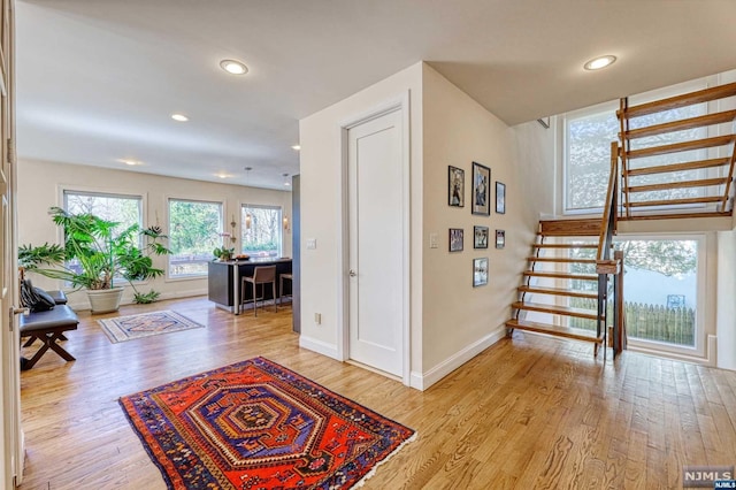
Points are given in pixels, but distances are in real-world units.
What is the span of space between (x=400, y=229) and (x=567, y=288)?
14.4 ft

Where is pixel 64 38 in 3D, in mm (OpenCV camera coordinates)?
(-2051, -1397, 2137)

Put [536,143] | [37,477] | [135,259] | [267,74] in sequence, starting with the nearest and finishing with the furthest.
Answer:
[37,477] → [267,74] → [536,143] → [135,259]

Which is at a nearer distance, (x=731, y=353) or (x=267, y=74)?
(x=267, y=74)

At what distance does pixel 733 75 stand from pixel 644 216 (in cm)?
201

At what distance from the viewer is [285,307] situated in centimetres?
574

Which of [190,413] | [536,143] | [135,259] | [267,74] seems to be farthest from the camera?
[135,259]

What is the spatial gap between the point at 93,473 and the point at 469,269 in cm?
304

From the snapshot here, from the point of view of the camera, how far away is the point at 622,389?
8.33 ft

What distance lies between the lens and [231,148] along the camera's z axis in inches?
189

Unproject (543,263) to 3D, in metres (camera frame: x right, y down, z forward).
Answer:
(2.93, 0.32, 5.27)

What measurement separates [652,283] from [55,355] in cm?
780

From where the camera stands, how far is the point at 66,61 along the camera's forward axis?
241cm

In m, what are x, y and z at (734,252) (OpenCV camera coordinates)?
(4.16, 0.08, 3.58)

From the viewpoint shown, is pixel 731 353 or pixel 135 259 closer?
pixel 731 353

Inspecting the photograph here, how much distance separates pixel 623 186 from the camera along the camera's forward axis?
411 cm

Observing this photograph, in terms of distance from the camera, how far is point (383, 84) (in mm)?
2744

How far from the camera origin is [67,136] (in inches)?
164

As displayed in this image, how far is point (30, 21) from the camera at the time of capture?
1961 mm

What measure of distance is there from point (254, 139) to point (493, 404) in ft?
13.6

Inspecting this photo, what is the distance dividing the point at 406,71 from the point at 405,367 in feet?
7.94

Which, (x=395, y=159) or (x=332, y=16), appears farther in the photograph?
(x=395, y=159)

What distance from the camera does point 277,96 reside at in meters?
3.03
